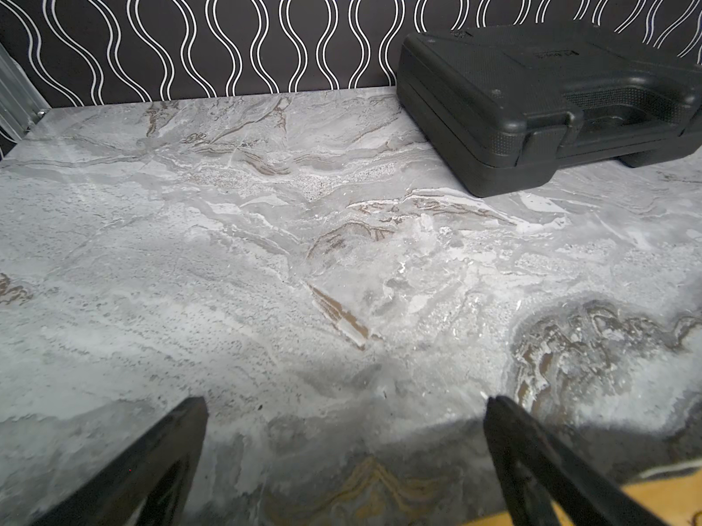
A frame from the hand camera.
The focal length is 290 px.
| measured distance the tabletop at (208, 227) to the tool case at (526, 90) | 255 millimeters |
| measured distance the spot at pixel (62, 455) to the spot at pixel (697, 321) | 344 millimeters |
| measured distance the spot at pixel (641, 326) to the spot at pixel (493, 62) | 215 millimeters |
